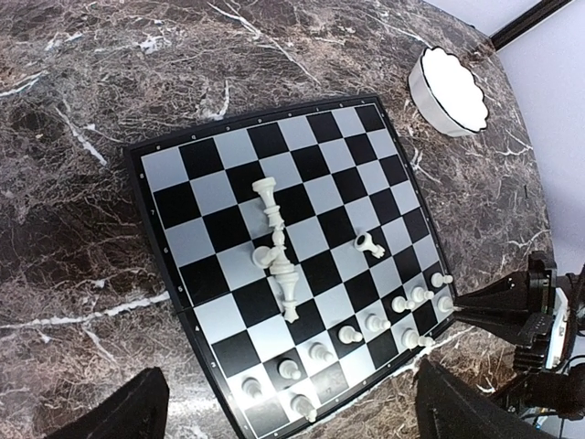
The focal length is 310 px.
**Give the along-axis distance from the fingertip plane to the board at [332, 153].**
23.7 centimetres

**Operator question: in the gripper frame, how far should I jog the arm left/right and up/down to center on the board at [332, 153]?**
Right 4.2 centimetres and up 2.6 centimetres

